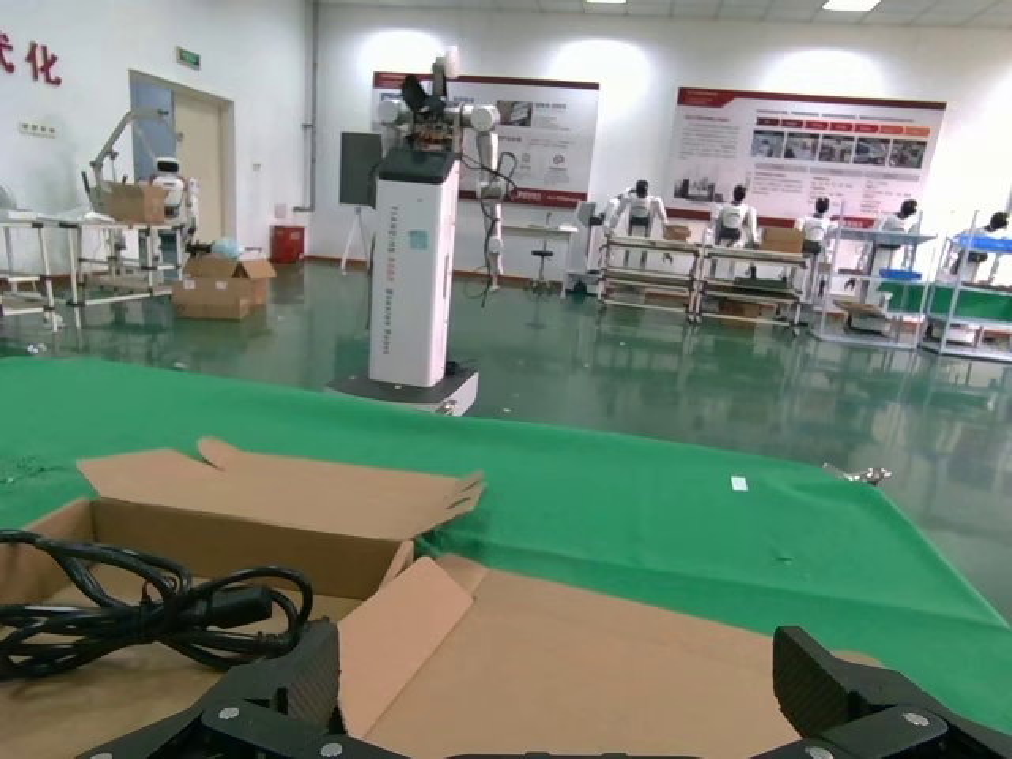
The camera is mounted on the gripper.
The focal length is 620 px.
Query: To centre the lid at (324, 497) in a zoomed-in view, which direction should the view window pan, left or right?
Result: Left
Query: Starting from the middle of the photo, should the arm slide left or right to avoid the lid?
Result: Right
